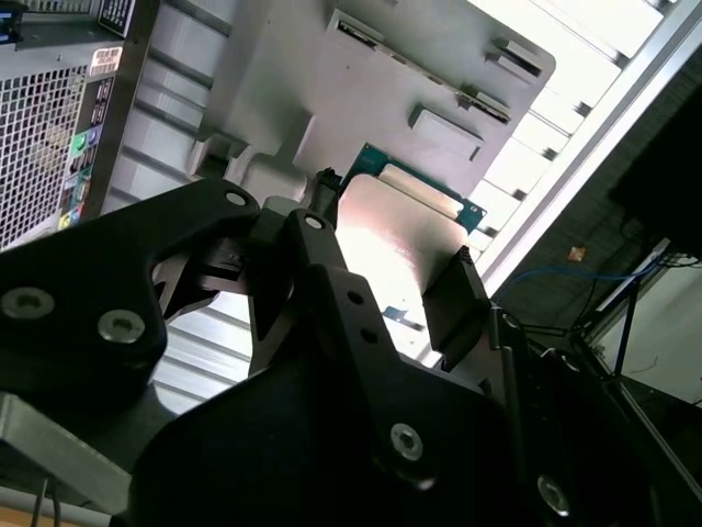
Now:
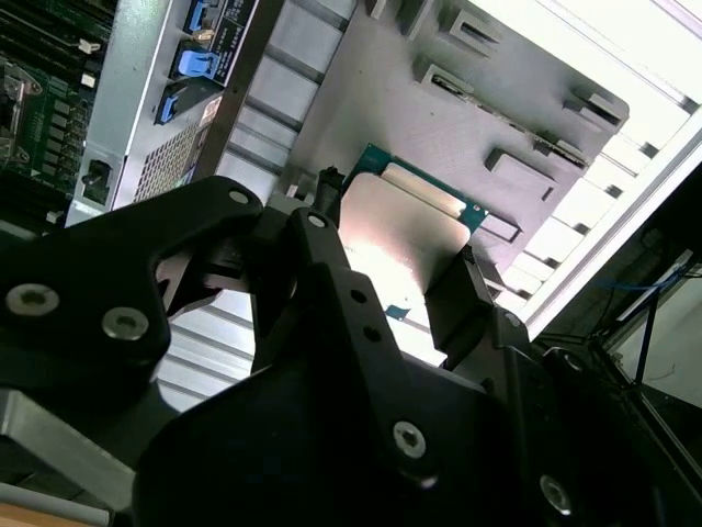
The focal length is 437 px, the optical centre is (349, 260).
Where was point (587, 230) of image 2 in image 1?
[524, 195]
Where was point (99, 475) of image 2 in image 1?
on the gripper
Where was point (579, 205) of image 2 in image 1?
[515, 170]
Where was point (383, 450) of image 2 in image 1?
on the gripper
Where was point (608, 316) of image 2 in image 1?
[589, 308]
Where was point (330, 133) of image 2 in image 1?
[243, 89]
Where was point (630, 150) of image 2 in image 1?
[563, 110]
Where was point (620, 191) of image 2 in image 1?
[555, 154]
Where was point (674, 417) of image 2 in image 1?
[659, 412]
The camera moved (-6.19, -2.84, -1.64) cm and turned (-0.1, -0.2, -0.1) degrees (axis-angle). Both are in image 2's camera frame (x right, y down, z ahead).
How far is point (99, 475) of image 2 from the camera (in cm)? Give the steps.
Same point in image 1: it moves with the camera, so can't triangulate
Estimated depth ~ 6.1 cm
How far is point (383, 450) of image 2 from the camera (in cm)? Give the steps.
Same point in image 1: it moves with the camera, so can't triangulate
Estimated depth ~ 6.1 cm
